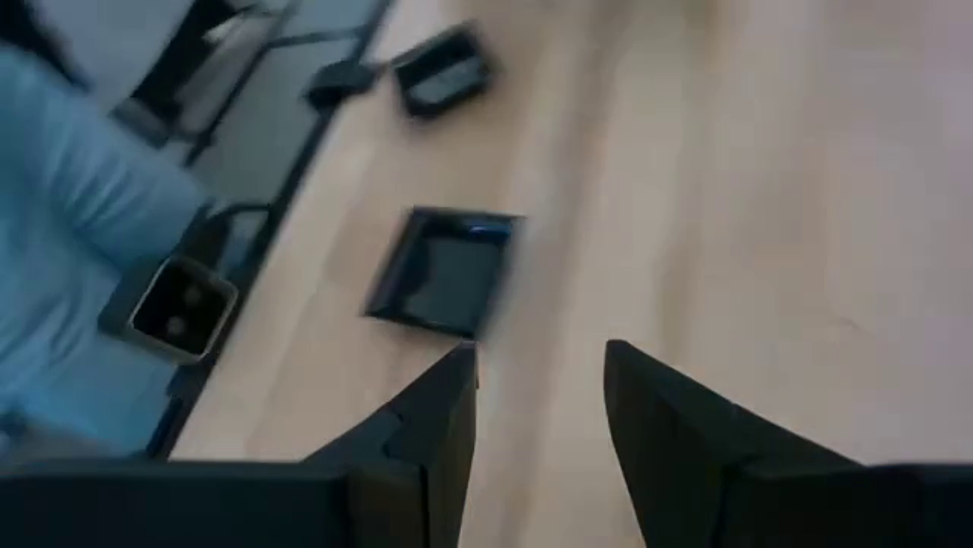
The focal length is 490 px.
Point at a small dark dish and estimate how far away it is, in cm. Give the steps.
Position in the image: (444, 69)
Endpoints: (401, 95), (484, 50)
Apparent size = √((484 − 401)² + (95 − 50)²) = 94 px
Physical size ≈ 5.8 cm
Distance = focal length × physical size ÷ apparent size = 490 × 5.8 ÷ 94 = 30.2 cm
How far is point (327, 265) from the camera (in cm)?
27.3
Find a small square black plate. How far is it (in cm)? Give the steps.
Position in the image: (437, 286)
Endpoints: (424, 328), (456, 210)
Apparent size = √((456 − 424)² + (328 − 210)²) = 122 px
Physical size ≈ 6.1 cm
Distance = focal length × physical size ÷ apparent size = 490 × 6.1 ÷ 122 = 24.5 cm
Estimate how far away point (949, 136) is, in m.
0.196
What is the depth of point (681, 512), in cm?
7.1
